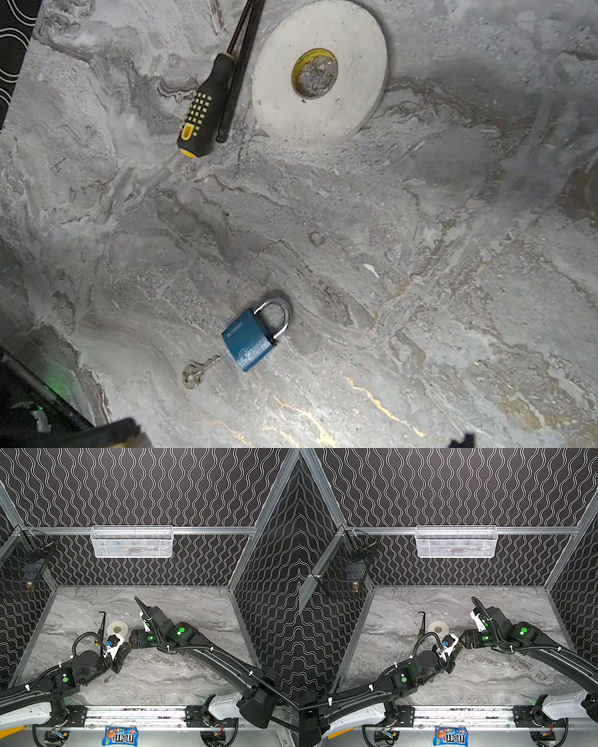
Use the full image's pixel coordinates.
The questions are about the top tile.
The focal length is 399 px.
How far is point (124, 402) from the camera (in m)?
0.39
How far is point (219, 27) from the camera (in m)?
0.39
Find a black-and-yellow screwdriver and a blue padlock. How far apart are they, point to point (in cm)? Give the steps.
Black-and-yellow screwdriver: at (203, 108), depth ≈ 35.9 cm
Blue padlock: at (251, 336), depth ≈ 32.7 cm
Gap across the image ≈ 19.0 cm
Depth gap = 35.9 - 32.7 = 3.2 cm
Distance = √(gap across the image² + depth gap²) = √(19.0² + 3.2²) = 19.3 cm
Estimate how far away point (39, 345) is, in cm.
45.3
